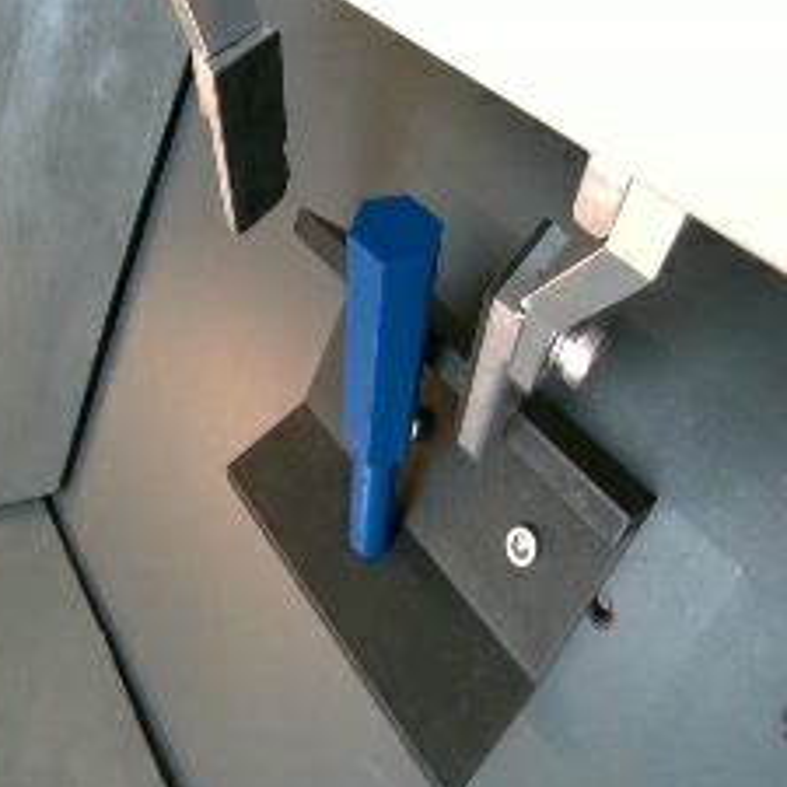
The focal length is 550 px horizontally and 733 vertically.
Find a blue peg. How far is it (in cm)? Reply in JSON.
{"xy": [393, 239], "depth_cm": 12.3}
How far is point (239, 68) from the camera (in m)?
0.132
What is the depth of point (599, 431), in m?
0.170
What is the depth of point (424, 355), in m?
0.140
